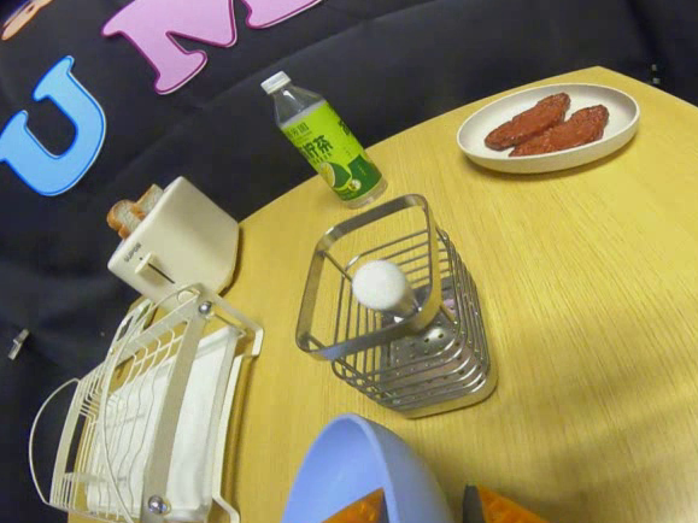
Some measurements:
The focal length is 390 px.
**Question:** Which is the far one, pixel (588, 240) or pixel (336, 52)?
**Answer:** pixel (336, 52)

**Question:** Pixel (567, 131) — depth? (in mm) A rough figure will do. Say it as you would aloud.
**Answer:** three hundred twenty-three millimetres

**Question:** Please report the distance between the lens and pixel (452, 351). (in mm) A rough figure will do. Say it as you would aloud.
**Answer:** one hundred seventy-eight millimetres

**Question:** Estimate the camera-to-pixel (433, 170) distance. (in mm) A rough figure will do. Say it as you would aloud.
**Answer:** four hundred thirty-nine millimetres

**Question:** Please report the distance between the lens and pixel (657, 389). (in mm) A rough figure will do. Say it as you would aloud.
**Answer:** one hundred thirty-nine millimetres

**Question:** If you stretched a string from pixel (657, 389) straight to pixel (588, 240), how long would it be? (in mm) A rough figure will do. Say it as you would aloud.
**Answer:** one hundred thirty-three millimetres

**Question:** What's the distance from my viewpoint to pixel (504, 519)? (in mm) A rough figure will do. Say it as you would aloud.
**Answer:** eighty-seven millimetres

